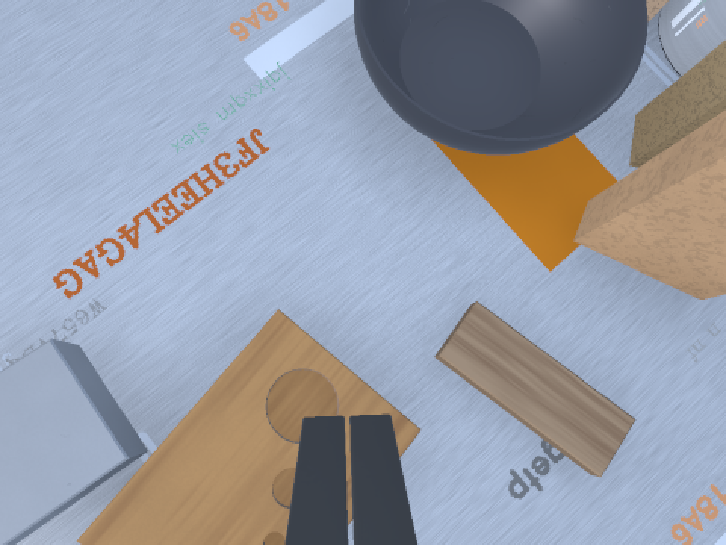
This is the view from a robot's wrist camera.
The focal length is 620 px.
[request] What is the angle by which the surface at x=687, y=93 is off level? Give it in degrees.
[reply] approximately 90 deg
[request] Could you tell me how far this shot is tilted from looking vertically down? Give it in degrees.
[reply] approximately 13 deg
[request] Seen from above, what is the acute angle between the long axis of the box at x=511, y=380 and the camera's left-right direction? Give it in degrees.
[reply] approximately 36 deg
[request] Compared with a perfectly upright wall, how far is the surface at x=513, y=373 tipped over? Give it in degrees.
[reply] approximately 90 deg
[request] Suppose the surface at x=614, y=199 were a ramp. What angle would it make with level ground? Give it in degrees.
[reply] approximately 90 deg
